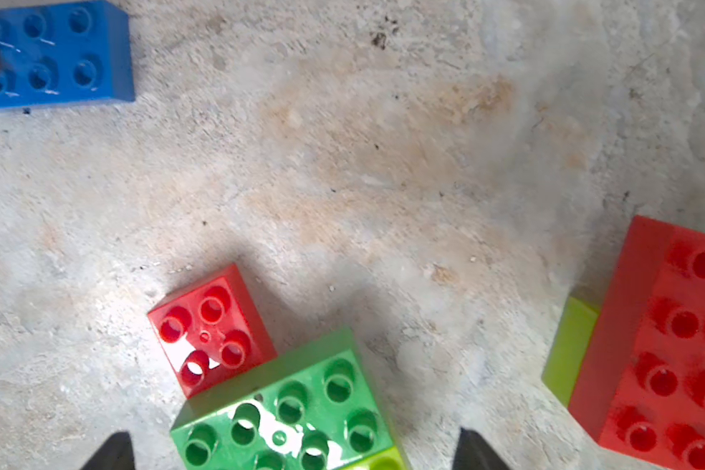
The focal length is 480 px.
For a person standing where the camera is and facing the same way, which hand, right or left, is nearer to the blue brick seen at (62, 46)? left
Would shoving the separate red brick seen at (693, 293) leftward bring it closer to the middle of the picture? yes
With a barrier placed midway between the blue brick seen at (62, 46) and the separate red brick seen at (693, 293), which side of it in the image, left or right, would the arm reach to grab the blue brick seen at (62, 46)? left
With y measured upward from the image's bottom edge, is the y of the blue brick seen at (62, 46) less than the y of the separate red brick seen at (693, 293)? no
